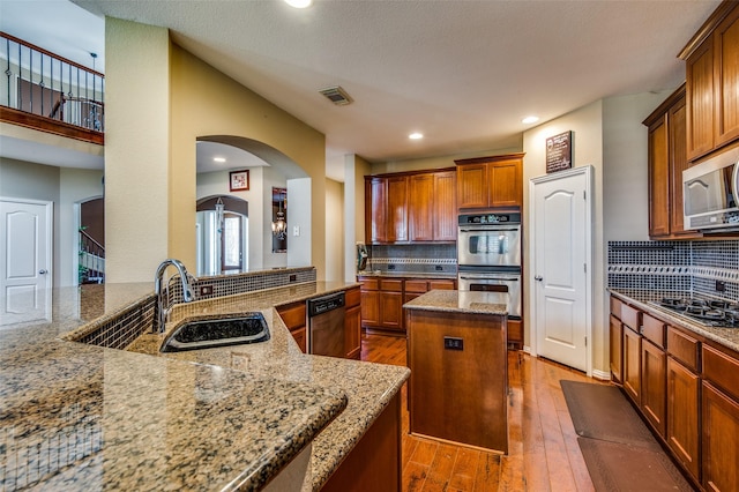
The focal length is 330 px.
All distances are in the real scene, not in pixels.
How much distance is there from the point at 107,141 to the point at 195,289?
1.11 metres

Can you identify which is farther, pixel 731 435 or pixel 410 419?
pixel 410 419

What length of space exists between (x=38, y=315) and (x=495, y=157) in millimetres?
4429

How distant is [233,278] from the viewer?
2.70m

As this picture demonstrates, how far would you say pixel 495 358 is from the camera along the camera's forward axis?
2035 mm

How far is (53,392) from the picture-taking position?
50 centimetres

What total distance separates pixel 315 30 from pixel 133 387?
232 cm

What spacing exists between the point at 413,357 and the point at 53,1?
414 cm

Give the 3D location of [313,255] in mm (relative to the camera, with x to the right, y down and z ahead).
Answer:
(-671, 118, 3963)

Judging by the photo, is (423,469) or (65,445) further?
(423,469)

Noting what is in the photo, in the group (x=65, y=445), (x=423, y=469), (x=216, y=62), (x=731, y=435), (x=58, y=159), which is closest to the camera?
(x=65, y=445)

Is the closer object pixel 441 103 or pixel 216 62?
pixel 216 62

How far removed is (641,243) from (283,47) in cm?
350

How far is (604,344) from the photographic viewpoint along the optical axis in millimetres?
3184

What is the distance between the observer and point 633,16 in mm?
2053

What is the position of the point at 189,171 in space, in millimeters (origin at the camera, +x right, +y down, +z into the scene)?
(-1285, -533, 2367)

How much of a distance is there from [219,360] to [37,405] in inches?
28.9

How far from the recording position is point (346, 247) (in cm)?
519

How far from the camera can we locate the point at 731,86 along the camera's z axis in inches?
69.5

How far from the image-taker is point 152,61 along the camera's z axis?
84.8 inches

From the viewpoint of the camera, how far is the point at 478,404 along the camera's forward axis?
207cm

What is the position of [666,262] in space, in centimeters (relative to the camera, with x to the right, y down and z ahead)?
(268, 15, 298)

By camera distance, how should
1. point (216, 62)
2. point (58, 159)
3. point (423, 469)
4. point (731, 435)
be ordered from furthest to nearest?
point (58, 159) > point (216, 62) > point (423, 469) > point (731, 435)
